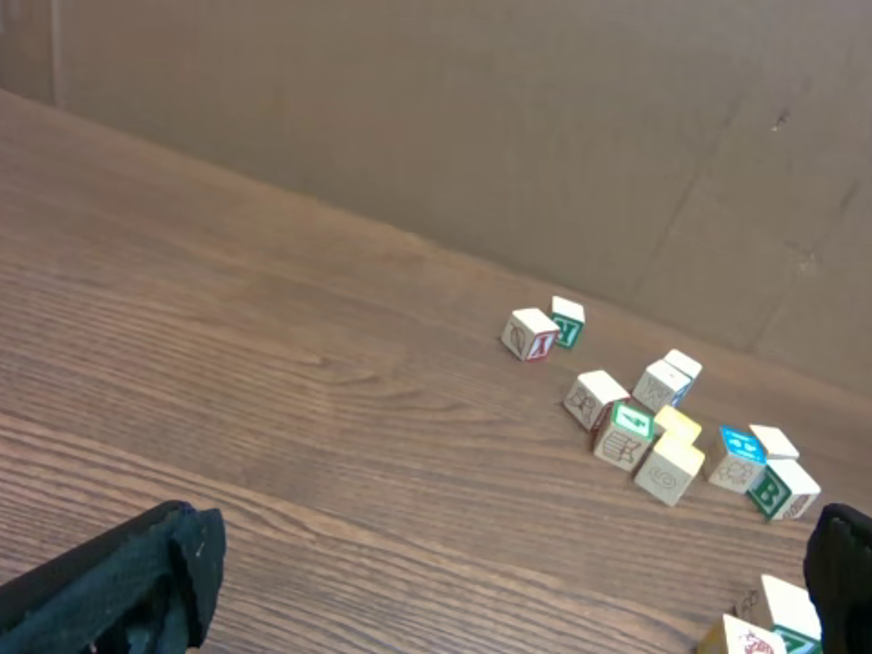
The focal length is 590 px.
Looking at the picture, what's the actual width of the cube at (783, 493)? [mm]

40 millimeters

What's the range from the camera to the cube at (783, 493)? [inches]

15.8 inches

